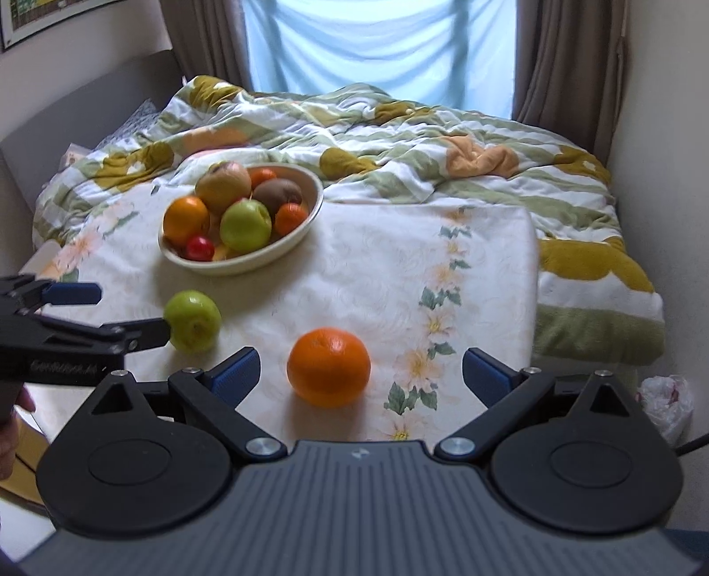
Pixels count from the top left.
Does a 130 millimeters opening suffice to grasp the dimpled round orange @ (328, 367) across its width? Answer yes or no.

yes

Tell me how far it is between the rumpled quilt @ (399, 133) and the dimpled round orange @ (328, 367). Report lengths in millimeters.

927 millimeters

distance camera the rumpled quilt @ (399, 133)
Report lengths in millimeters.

970 millimeters

